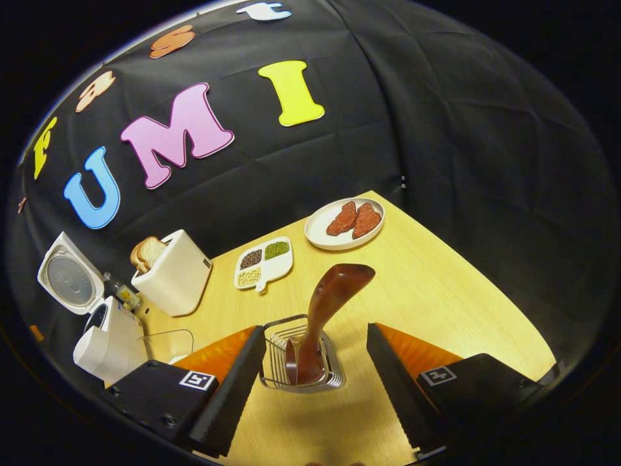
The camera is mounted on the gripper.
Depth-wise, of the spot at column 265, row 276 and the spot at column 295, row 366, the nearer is the spot at column 295, row 366.
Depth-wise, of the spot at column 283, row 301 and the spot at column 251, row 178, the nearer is the spot at column 283, row 301.
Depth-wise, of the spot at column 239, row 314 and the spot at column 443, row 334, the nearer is the spot at column 443, row 334.
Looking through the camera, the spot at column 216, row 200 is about 63.8cm away.
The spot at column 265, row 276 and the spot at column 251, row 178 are 37.9cm apart.
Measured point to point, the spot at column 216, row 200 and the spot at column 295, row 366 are 62.3cm apart.
